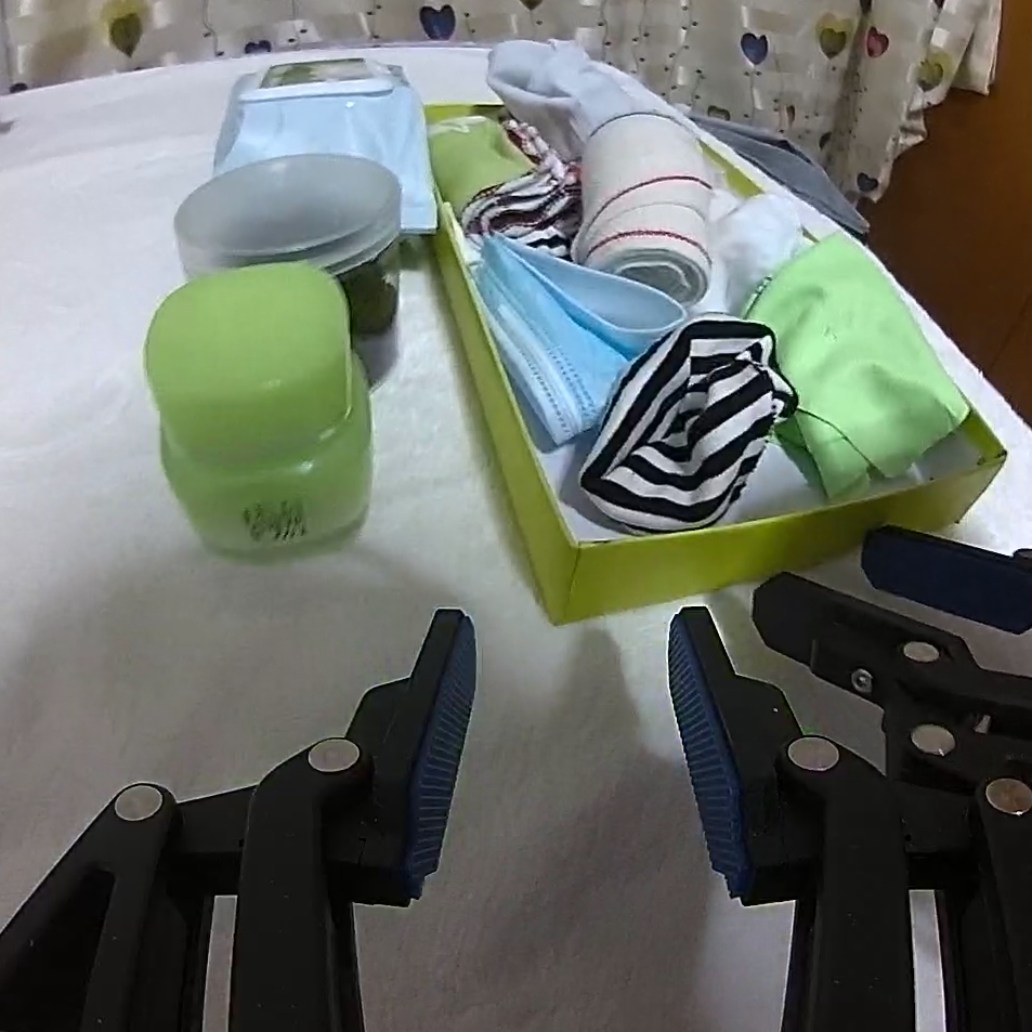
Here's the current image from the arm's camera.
Q: with the green-rimmed box seen at (584, 578) as reference, is the light blue cloth seen at (566, 324) up or down in the image
[A] up
[B] down
A: [A]
Q: Keeping the camera still, which direction would the black-and-white striped sock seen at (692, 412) have to move to be centred left-to-right in the image? Choose left or right.
[A] left
[B] right
A: [A]
Q: Based on the photo, is the black-and-white striped sock narrow enough to grip with fingers that open to 3 in?
[A] No
[B] Yes
A: [B]
Q: Which way in the image, up or down, should the robot move the green-rimmed box seen at (584, 578) to put it at the black-and-white striped sock?
[A] up
[B] down
A: [A]
